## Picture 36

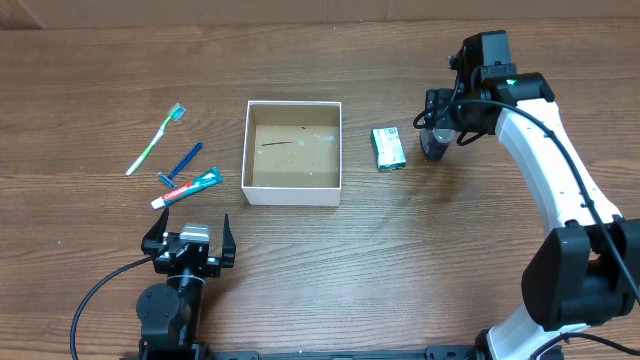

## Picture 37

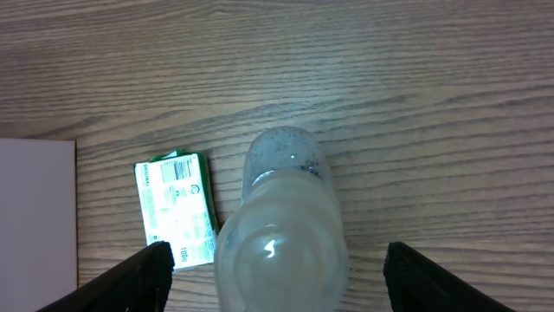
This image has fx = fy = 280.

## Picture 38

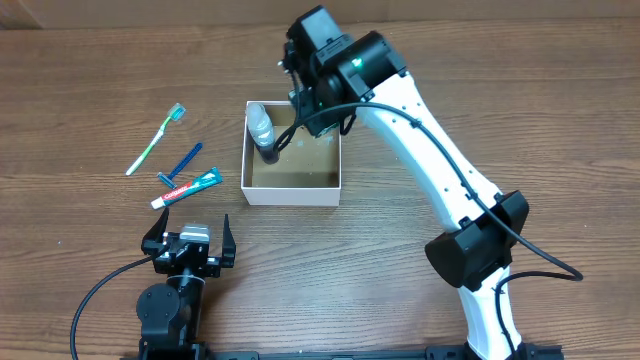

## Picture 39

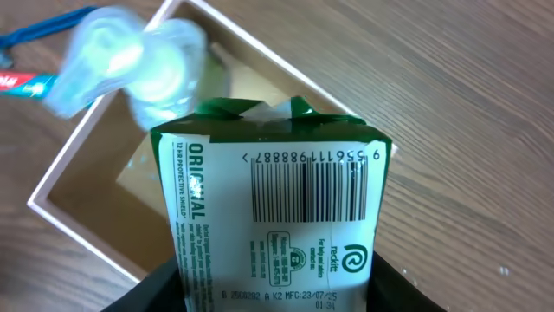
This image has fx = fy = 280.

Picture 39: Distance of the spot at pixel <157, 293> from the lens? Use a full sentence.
Relative to the camera, the spot at pixel <157, 293> sits at a depth of 2.4 inches.
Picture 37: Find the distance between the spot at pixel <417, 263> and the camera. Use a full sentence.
From where the picture was taken, the spot at pixel <417, 263> is about 2.9 inches away.
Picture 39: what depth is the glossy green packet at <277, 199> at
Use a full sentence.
The estimated depth of the glossy green packet at <277, 199> from the camera is 2.5 inches.
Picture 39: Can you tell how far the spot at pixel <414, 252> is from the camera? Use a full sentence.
The distance between the lens and the spot at pixel <414, 252> is 11.8 inches.
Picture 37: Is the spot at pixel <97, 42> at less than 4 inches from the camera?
No.
